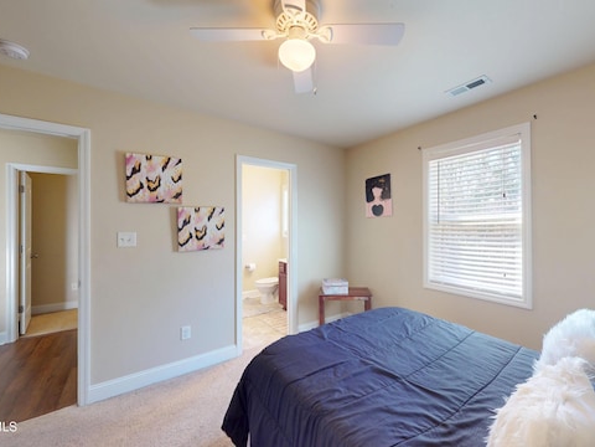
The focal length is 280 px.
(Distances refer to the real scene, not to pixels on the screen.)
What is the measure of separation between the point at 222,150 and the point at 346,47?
162 cm

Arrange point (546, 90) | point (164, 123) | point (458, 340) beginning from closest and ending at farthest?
point (458, 340) < point (546, 90) < point (164, 123)

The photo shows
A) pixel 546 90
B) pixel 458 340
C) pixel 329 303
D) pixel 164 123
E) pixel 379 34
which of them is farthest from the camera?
pixel 329 303

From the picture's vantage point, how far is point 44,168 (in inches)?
147

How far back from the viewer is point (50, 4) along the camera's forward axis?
148 cm

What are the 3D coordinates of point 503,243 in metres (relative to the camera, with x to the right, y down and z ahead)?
(1.77, 0.18, 2.24)

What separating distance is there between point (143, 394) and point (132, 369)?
22 centimetres

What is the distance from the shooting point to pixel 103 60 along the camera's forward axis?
195 centimetres

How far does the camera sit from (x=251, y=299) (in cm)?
518

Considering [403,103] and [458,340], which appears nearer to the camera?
[458,340]

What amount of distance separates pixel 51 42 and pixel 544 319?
3.80 meters

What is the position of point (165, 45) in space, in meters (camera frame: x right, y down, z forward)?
(-0.78, -1.07, 1.76)

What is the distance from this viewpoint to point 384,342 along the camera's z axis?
5.37ft

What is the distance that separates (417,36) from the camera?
158cm

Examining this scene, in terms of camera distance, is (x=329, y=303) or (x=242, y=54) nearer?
(x=242, y=54)

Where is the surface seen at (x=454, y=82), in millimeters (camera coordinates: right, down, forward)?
(1203, -1069, 2031)

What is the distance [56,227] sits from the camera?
4.72 metres

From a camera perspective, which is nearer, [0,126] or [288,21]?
[288,21]

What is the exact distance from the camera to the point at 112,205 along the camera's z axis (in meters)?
2.39

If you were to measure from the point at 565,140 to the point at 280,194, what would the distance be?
4.54 meters

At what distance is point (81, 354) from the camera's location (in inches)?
89.3

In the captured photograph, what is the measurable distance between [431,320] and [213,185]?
227cm

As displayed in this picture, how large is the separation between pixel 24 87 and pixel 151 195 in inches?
41.2
